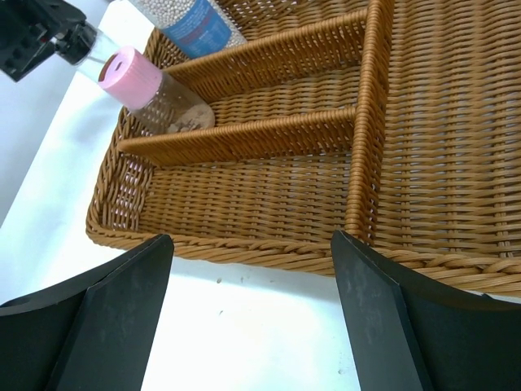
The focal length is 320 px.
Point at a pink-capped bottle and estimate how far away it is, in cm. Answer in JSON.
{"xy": [165, 106], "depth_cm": 30.4}
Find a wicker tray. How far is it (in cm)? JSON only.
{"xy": [449, 208], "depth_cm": 20.2}
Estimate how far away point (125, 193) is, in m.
0.342
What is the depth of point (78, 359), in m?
0.074
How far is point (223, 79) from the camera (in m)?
0.330
